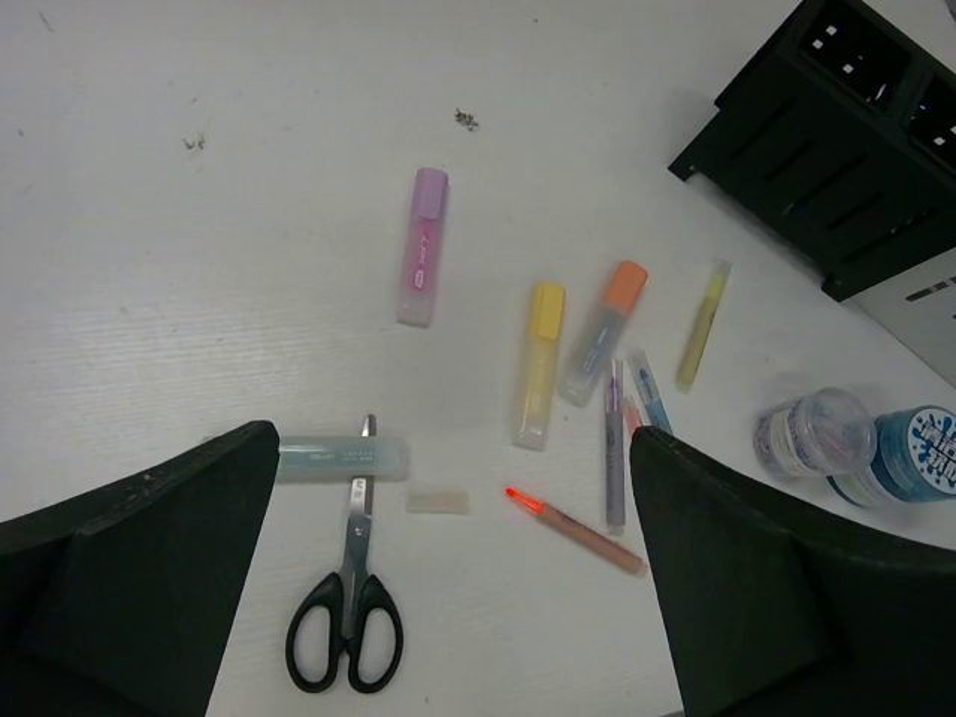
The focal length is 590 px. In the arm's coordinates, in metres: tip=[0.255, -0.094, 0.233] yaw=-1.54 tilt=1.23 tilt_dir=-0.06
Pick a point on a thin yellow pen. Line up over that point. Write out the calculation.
Thin yellow pen: at (714, 290)
Spot straight below the gripper: (367, 512)
Gap right in the image ≈ 0.258 m
Gap up in the image ≈ 0.177 m
Image right, in the arm's axes = (cos(yaw), sin(yaw)) = (cos(-1.54), sin(-1.54)) = (0.031, -1.000)
Image up, in the arm's axes = (-sin(yaw), cos(yaw)) = (1.000, 0.031)
Move = gap right × image right + gap up × image up = 0.258 × (0.031, -1.000) + 0.177 × (1.000, 0.031) = (0.185, -0.253) m
Goal = tip + move = (0.255, -0.094) + (0.185, -0.253) = (0.440, -0.347) m
Distance to move = √(0.185² + (-0.253)²) = 0.313 m
Already lined up (within 0.02 m)? 0.313 ≥ 0.02, so no
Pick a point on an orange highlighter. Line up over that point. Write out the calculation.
Orange highlighter: at (539, 508)
Spot straight below the gripper: (367, 512)
Gap right in the image ≈ 0.108 m
Gap up in the image ≈ 0.005 m
Image right, in the arm's axes = (cos(yaw), sin(yaw)) = (cos(-1.54), sin(-1.54)) = (0.031, -1.000)
Image up, in the arm's axes = (-sin(yaw), cos(yaw)) = (1.000, 0.031)
Move = gap right × image right + gap up × image up = 0.108 × (0.031, -1.000) + 0.005 × (1.000, 0.031) = (0.008, -0.108) m
Goal = tip + move = (0.255, -0.094) + (0.008, -0.108) = (0.263, -0.202) m
Distance to move = √(0.008² + (-0.108)²) = 0.108 m
Already lined up (within 0.02 m)? 0.108 ≥ 0.02, so no
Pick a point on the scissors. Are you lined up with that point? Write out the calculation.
Scissors: at (350, 593)
Spot straight below the gripper: (367, 512)
Gap right in the image ≈ -0.006 m
Gap up in the image ≈ -0.047 m
Image right, in the arm's axes = (cos(yaw), sin(yaw)) = (cos(-1.54), sin(-1.54)) = (0.031, -1.000)
Image up, in the arm's axes = (-sin(yaw), cos(yaw)) = (1.000, 0.031)
Move = gap right × image right + gap up × image up = -0.006 × (0.031, -1.000) + (-0.047) × (1.000, 0.031) = (-0.047, 0.005) m
Goal = tip + move = (0.255, -0.094) + (-0.047, 0.005) = (0.208, -0.089) m
Distance to move = √((-0.047)² + 0.005²) = 0.047 m
Lined up (within 0.02 m)? 0.047 ≥ 0.02, so no
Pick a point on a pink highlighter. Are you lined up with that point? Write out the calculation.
Pink highlighter: at (420, 265)
Spot straight below the gripper: (367, 512)
Gap right in the image ≈ 0.023 m
Gap up in the image ≈ 0.161 m
Image right, in the arm's axes = (cos(yaw), sin(yaw)) = (cos(-1.54), sin(-1.54)) = (0.031, -1.000)
Image up, in the arm's axes = (-sin(yaw), cos(yaw)) = (1.000, 0.031)
Move = gap right × image right + gap up × image up = 0.023 × (0.031, -1.000) + 0.161 × (1.000, 0.031) = (0.162, -0.018) m
Goal = tip + move = (0.255, -0.094) + (0.162, -0.018) = (0.417, -0.112) m
Distance to move = √(0.162² + (-0.018)²) = 0.163 m
Lined up (within 0.02 m)? 0.163 ≥ 0.02, so no
